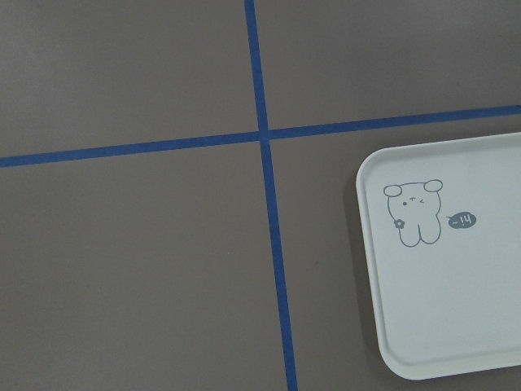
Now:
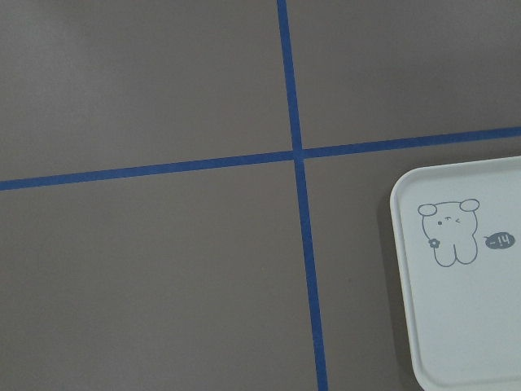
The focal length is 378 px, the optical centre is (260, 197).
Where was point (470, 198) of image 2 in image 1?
[434, 178]
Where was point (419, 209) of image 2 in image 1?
[385, 190]
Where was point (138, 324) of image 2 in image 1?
[98, 314]
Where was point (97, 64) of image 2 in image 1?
[49, 39]
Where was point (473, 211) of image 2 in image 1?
[436, 191]
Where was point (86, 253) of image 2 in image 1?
[39, 240]
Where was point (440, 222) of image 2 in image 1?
[404, 203]
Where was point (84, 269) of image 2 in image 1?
[37, 257]
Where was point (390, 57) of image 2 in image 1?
[356, 37]
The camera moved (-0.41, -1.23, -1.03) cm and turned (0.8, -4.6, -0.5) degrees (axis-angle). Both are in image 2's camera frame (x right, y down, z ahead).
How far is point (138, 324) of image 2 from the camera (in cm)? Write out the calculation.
Match in image 1: (98, 314)
Lens distortion: small
With the camera's turn undone = (98, 314) rotated by (-0.8, 4.6, 0.5) degrees = (131, 315)
Shift in y = 315 - 324 = -9 px, too small to triangulate
Depth ~ 38.4 cm
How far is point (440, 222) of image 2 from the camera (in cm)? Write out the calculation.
Match in image 1: (404, 203)
Lens distortion: small
With the camera's turn undone = (404, 203) rotated by (-0.8, 4.6, 0.5) degrees = (440, 210)
Shift in y = 210 - 222 = -12 px
Pixels from centre = 210 - 197 = 13 px
Depth = (focal length * move down - pixels from centre * move ahead) / shift = (378 * (-1.23) - 13 * (-1.03)) / (-12) = (-464.94 - (-13.39)) / (-12) = -451.55 / (-12) = 37.6 cm
